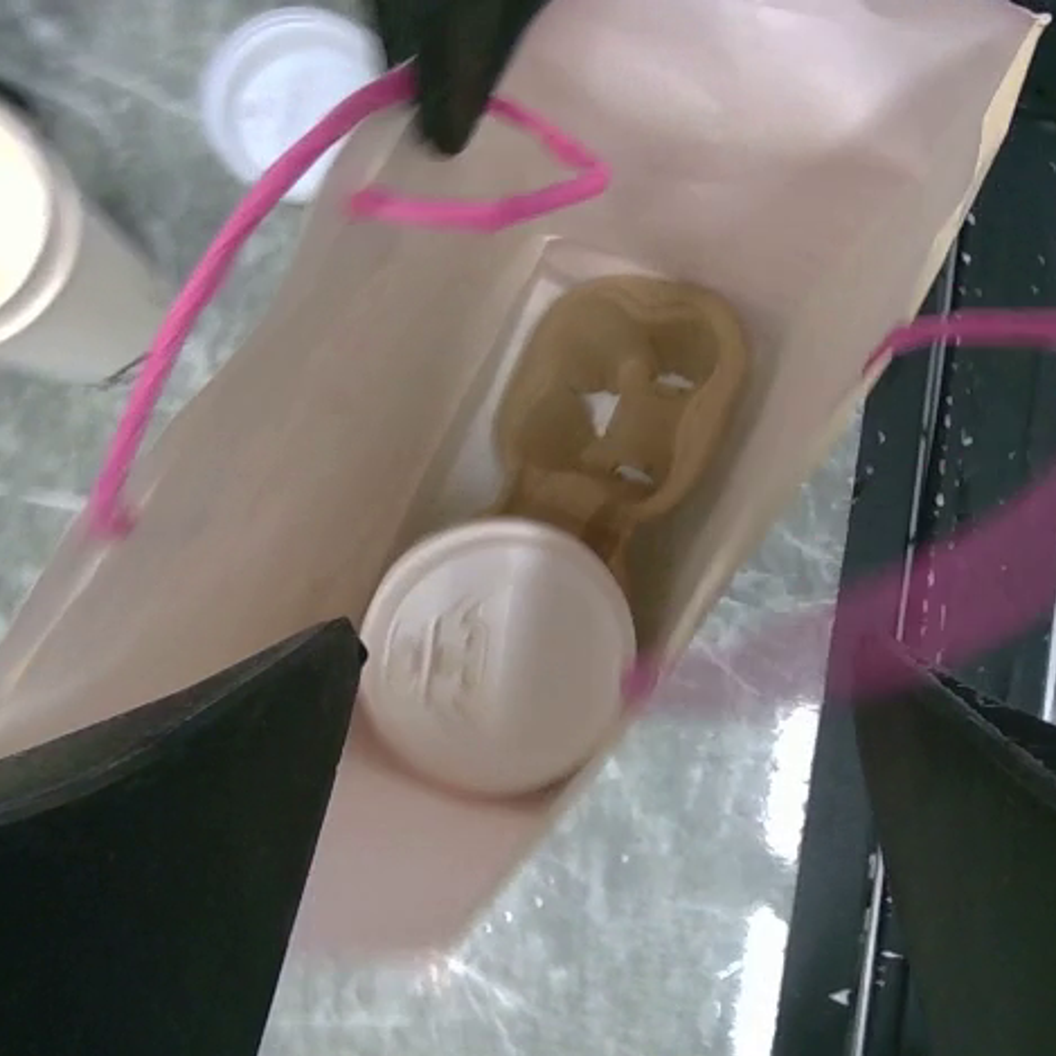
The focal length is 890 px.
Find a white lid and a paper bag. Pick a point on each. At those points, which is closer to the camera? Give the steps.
White lid: pixel (496, 629), depth: about 27.8 cm
Paper bag: pixel (798, 147), depth: about 22.9 cm
Depths: 22.9 < 27.8
Closer: paper bag
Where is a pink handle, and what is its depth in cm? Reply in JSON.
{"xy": [455, 215], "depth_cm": 16.6}
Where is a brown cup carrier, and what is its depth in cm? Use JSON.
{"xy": [642, 347], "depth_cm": 40.3}
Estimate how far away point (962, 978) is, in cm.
9.8
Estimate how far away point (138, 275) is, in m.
0.376
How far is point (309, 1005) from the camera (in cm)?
40.3
